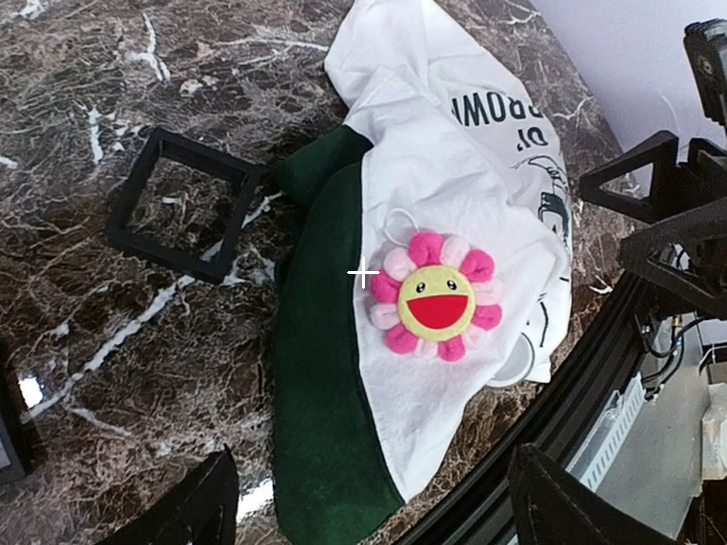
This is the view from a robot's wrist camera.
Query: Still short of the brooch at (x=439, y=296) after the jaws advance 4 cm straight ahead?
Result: yes
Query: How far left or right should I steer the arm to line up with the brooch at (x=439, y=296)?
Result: right 3.8 cm
